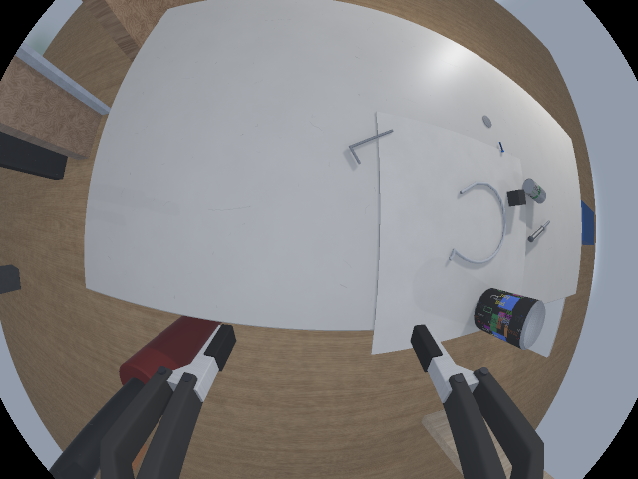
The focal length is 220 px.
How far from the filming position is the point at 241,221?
24.4 centimetres

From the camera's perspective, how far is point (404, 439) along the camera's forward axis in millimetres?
1054

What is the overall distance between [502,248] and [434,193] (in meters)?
0.186

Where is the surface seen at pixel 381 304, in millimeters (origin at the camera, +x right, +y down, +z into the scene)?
(79, 83, 267)

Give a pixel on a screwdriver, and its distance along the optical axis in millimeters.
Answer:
[537,232], 300 millimeters

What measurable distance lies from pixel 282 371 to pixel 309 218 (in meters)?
0.965

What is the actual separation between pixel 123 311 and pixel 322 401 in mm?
1181

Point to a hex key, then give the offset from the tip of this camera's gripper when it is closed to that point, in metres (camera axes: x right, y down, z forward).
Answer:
(364, 141), offset (0.055, -0.178, 0.143)

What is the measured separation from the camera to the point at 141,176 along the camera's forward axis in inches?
8.79

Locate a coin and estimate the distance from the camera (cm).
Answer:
[486, 121], 29.0 cm

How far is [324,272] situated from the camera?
0.258 metres

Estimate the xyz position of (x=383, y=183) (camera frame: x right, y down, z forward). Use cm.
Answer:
(8.0, -7.0, 26.4)

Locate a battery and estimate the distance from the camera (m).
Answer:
[534, 191], 0.278 m

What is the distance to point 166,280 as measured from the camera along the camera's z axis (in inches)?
9.15

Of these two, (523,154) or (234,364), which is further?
(234,364)

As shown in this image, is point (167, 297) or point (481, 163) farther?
point (481, 163)

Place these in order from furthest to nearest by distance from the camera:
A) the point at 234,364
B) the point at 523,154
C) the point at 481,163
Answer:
the point at 234,364
the point at 523,154
the point at 481,163

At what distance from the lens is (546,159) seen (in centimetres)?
32.9

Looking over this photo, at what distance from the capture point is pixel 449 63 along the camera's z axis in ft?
0.924

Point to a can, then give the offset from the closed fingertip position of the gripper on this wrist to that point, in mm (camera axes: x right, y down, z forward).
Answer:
(509, 317), offset (262, 54, 100)

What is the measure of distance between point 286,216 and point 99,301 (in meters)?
1.393

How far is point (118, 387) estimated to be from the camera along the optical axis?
0.792 m
